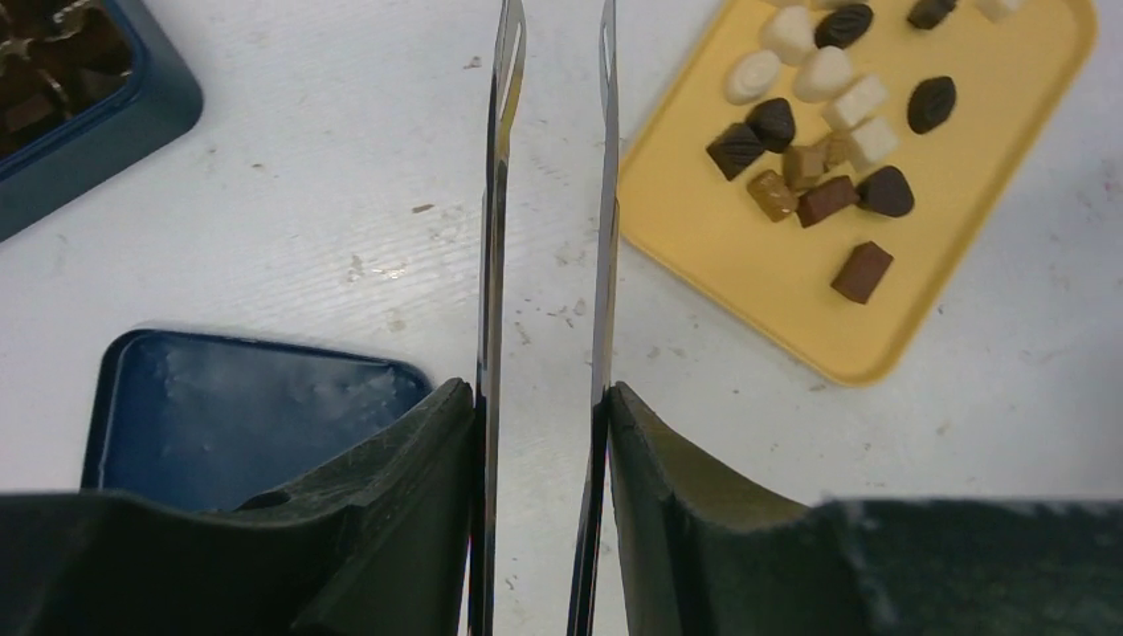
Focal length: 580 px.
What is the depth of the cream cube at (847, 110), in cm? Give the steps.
Physical size ≈ 3.9 cm
Endpoints: (829, 125), (881, 84)
Apparent size = √((881 - 829)² + (125 - 84)²) = 66 px
Distance from the camera = focal length × physical size / apparent size = 580 × 3.9 / 66 = 34.3 cm
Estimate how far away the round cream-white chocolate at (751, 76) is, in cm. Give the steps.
Physical size ≈ 3.9 cm
Endpoints: (729, 100), (775, 53)
Apparent size = √((775 - 729)² + (100 - 53)²) = 66 px
Distance from the camera = focal length × physical size / apparent size = 580 × 3.9 / 66 = 34.3 cm
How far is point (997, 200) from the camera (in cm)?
37.2
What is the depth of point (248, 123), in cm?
33.1
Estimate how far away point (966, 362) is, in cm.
38.7
